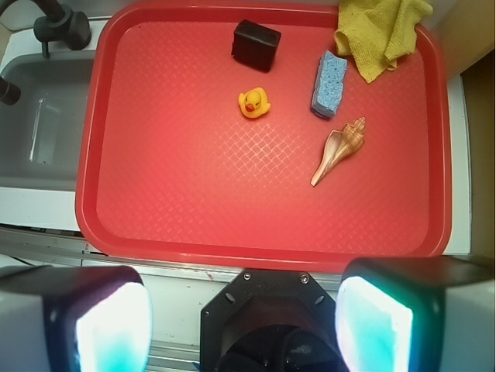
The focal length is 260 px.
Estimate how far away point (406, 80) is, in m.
0.285
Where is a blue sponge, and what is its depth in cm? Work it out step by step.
Location: (328, 83)
Opposite edges: (323, 118), (335, 56)
Apparent span = sqrt((335 - 323)**2 + (118 - 56)**2) = 63 px
True span ~ 7.1 cm
Distance from the camera = focal length * true span / apparent span = 260 * 7.1 / 63 = 29.3 cm
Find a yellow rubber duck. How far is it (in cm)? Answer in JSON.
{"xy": [254, 102], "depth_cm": 27.3}
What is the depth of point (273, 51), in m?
0.263
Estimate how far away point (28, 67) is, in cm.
33.1
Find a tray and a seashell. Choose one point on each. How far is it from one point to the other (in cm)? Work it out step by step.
Tray: at (194, 178), depth ~ 29.1 cm
Seashell: at (342, 149), depth ~ 26.8 cm
Offset across the image ~ 16.2 cm
Depth offset = 29.1 - 26.8 = 2.3 cm
Total distance = sqrt(offset across the image**2 + depth offset**2) = sqrt(16.2**2 + 2.3**2) = 16.4 cm
